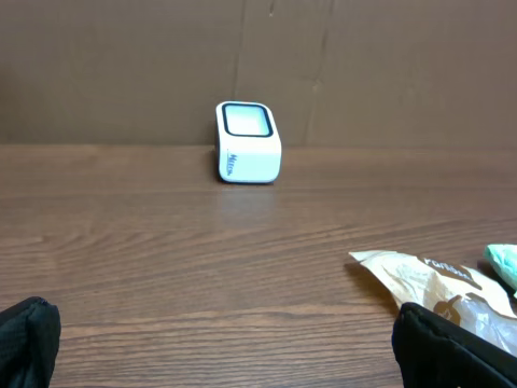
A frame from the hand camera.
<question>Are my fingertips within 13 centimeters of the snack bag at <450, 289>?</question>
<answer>No</answer>
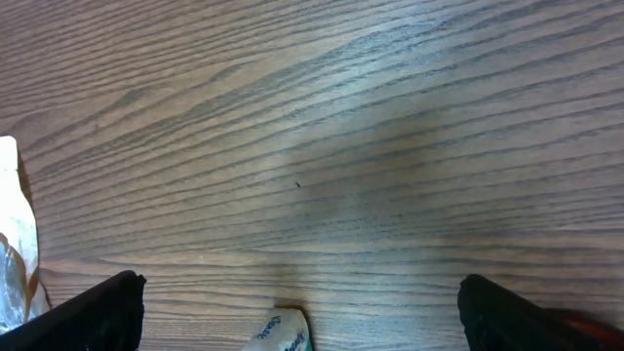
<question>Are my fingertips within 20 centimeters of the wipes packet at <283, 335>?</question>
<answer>Yes</answer>
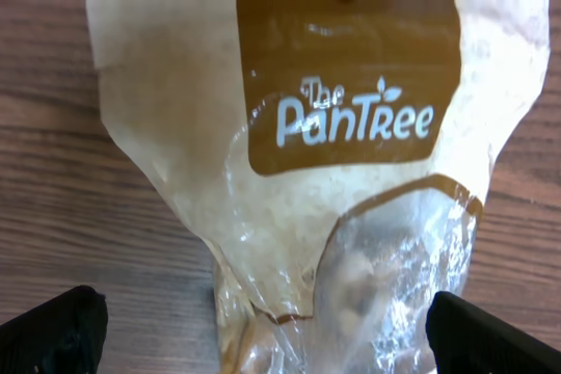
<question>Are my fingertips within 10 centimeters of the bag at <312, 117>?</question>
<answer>Yes</answer>
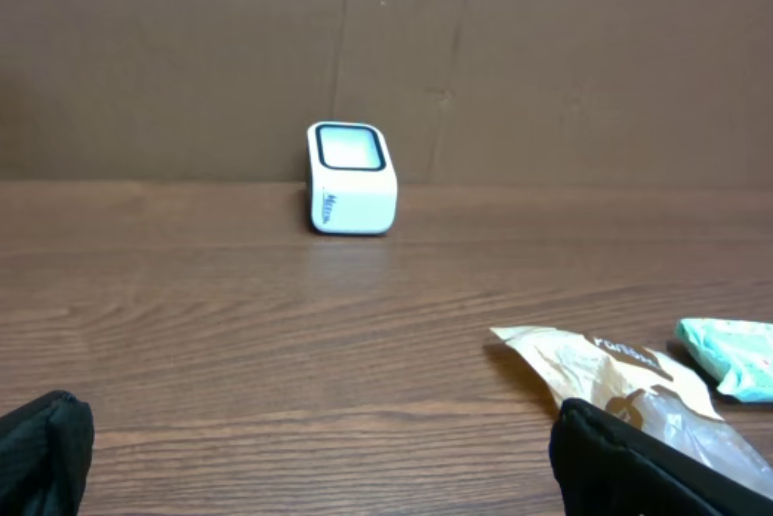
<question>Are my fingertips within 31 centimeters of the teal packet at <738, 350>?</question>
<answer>No</answer>
